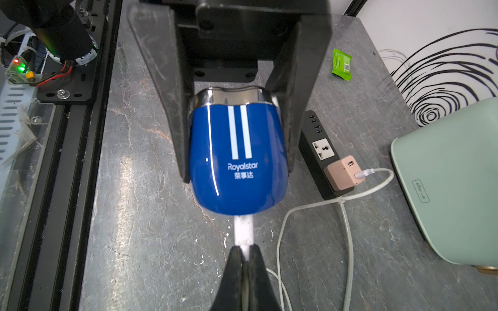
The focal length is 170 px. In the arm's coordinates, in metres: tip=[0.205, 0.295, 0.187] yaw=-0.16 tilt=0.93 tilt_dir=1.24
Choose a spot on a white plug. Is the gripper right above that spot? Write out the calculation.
White plug: pixel (243, 229)
Where the gripper would land: (218, 247)
Offset right in the picture ≈ -0.004 m
Offset up in the picture ≈ 0.012 m
Picture right, in the arm's axes = (cos(yaw), sin(yaw)) = (cos(-0.16), sin(-0.16)) = (0.987, -0.159)
Picture up, in the arm's axes = (-sin(yaw), cos(yaw)) = (0.159, 0.987)
Move = offset right × picture right + offset up × picture up = -0.004 × (0.987, -0.159) + 0.012 × (0.159, 0.987) = (-0.002, 0.012) m
Goal = tip + move = (0.205, 0.295) + (-0.002, 0.012) = (0.203, 0.307) m
Distance to move = √((-0.002)² + 0.012²) = 0.012 m
Lined up (within 0.02 m)? 0.012 < 0.02, so yes
